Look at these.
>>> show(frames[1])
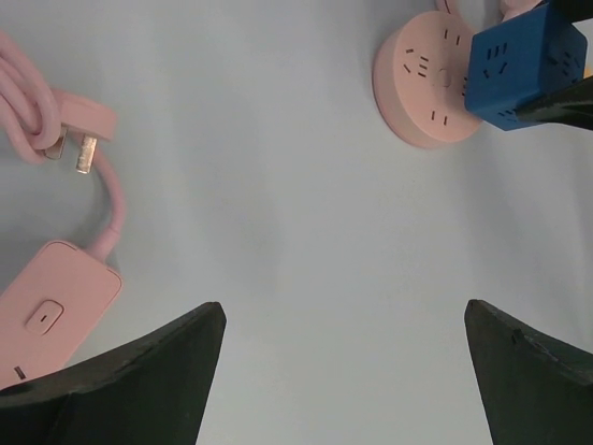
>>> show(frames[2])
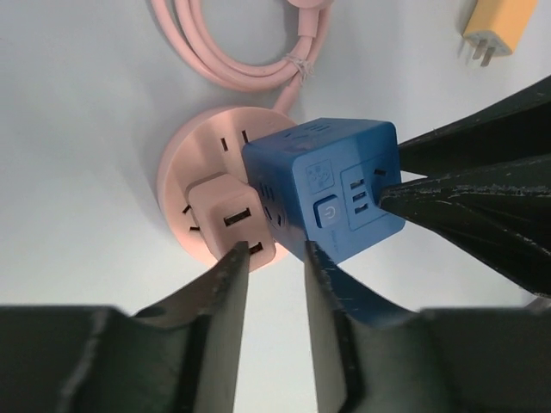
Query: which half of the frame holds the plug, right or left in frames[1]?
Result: left
